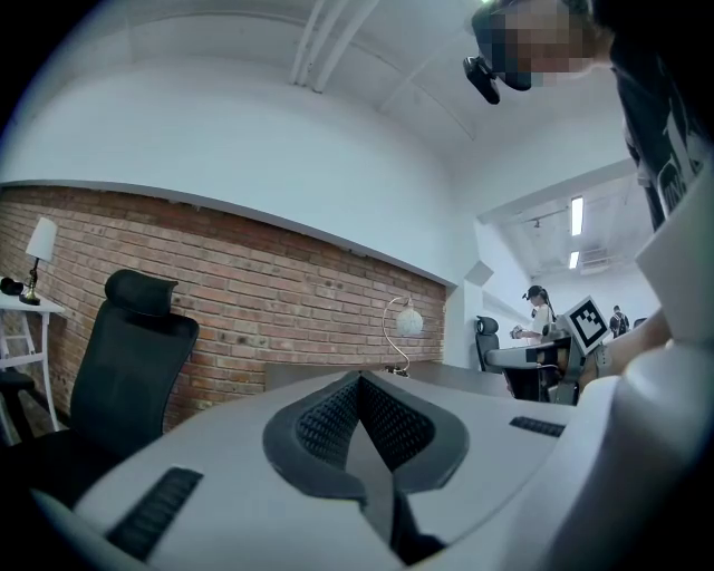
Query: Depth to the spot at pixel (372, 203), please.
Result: About 102 centimetres.
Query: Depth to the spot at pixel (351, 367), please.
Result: About 88 centimetres.
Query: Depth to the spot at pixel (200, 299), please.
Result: About 60 centimetres.
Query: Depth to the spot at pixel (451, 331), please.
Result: About 135 centimetres.
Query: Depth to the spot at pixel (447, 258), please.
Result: About 138 centimetres.
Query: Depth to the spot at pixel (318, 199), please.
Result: About 84 centimetres.
